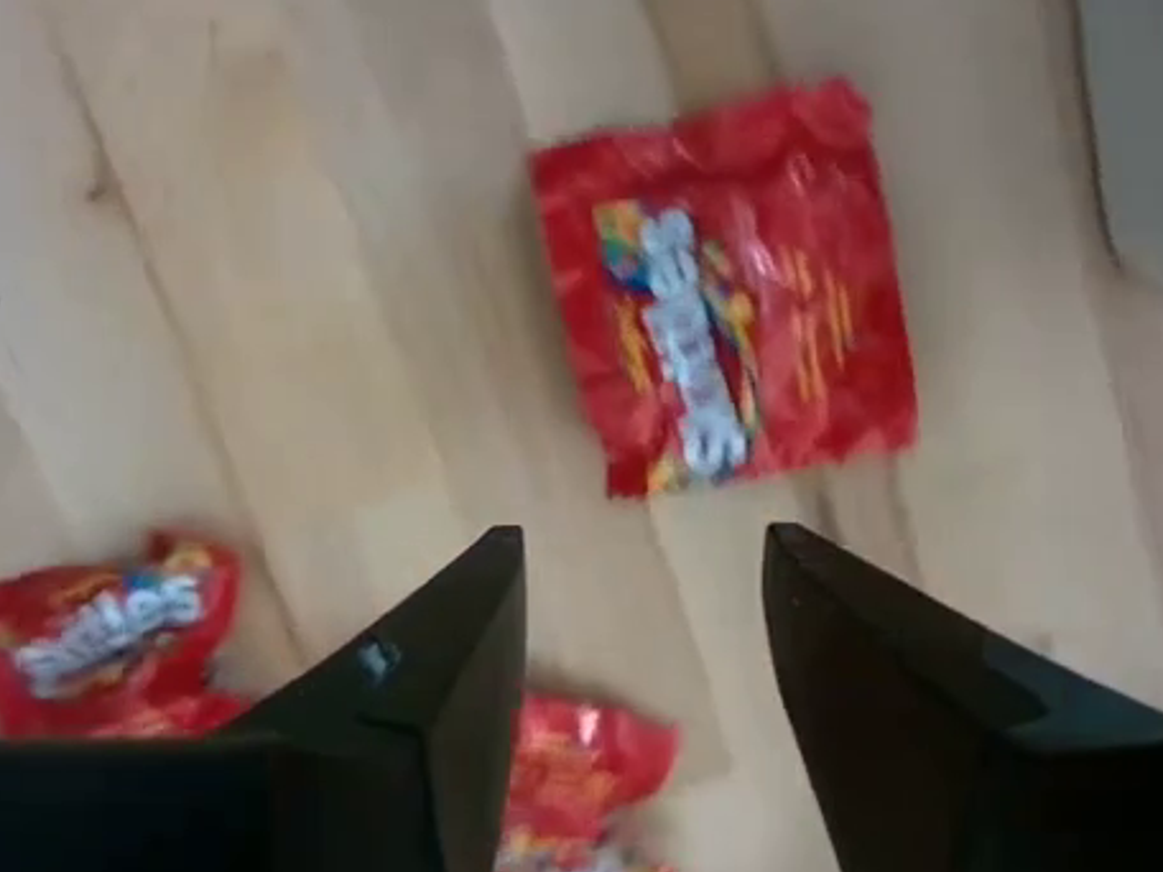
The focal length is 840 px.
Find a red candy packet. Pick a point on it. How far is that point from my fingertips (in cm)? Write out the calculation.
Where the fingertips would meet: at (668, 570), depth ≈ 10.9 cm
Red candy packet: at (712, 215), depth ≈ 17.7 cm
Ahead = object depth - fingertip depth = 17.7 - 10.9 = 6.8 cm
Right of the fingertips ≈ 1.6 cm
Down from the fingertips ≈ -6.4 cm
Distance = √(ahead² + right² + down²) = √(6.8² + 1.6² + (-6.4)²) = 9.5 cm
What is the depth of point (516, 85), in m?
0.18
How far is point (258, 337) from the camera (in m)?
0.19
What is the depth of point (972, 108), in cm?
18.0
